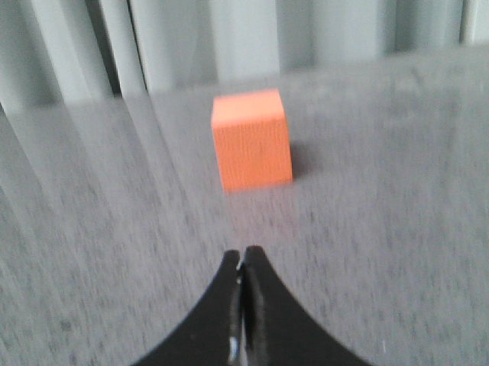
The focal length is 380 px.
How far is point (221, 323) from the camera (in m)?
0.073
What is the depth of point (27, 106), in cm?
67.1
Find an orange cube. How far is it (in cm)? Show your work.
Position in the image: (250, 130)
Edge pixels: (215, 145), (288, 134)
Span in pixels = sqrt((288 - 215)**2 + (145 - 134)**2) = 74 px
Actual span ~ 5.9 cm
Distance = focal length * actual span / span in pixels = 380 * 5.9 / 74 = 30.3 cm
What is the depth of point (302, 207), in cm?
28.4
